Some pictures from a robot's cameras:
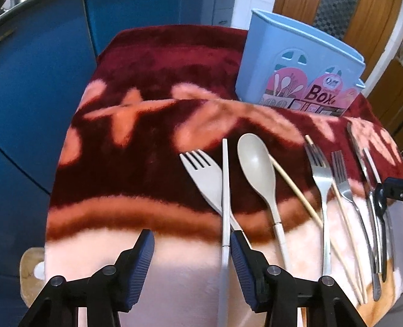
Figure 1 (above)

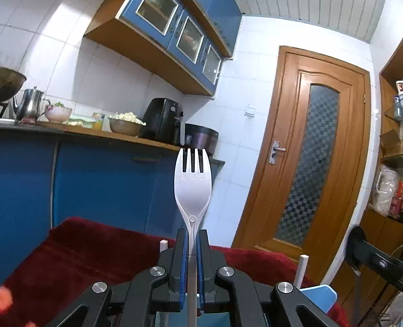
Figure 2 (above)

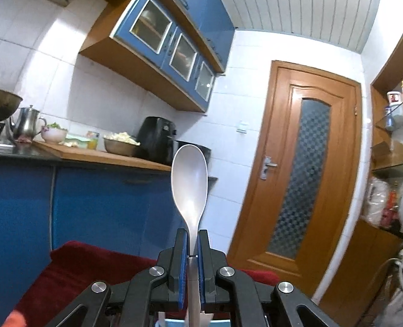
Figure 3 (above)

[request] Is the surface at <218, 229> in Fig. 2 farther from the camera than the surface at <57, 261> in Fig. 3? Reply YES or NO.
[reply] YES
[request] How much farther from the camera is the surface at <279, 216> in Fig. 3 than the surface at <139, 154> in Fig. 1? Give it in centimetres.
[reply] 116.1
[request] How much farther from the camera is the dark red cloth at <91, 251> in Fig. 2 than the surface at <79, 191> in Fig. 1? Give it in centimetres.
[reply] 12.9
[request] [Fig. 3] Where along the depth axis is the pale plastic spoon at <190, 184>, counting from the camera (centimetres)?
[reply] 12.6
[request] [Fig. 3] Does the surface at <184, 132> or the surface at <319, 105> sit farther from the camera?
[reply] surface at <184, 132>
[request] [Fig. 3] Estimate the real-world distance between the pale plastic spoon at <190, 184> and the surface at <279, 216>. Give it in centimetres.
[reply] 139.0
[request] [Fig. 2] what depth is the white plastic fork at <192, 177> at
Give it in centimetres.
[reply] 12.8
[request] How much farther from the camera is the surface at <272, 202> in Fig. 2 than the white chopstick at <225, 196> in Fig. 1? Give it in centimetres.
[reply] 120.0
